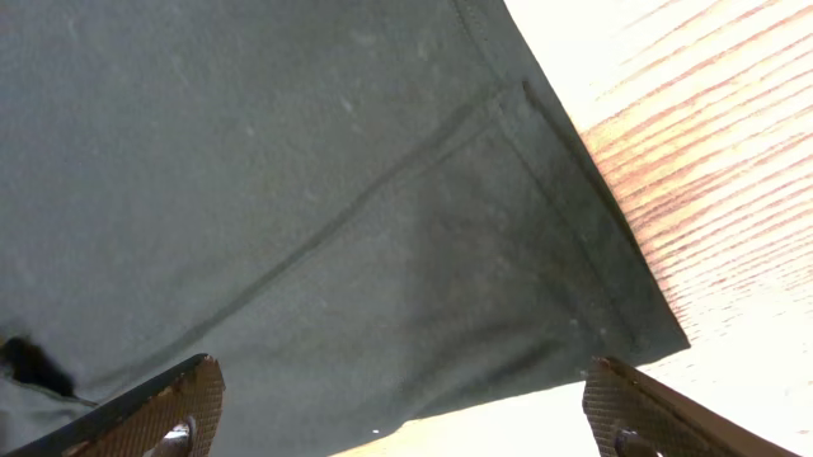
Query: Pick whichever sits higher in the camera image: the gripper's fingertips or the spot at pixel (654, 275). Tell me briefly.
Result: The spot at pixel (654, 275) is higher in the camera image.
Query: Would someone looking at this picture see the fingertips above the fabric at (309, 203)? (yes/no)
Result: No.
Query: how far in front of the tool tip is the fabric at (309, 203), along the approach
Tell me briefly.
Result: The fabric: 134 millimeters.
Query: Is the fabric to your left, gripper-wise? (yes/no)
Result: yes
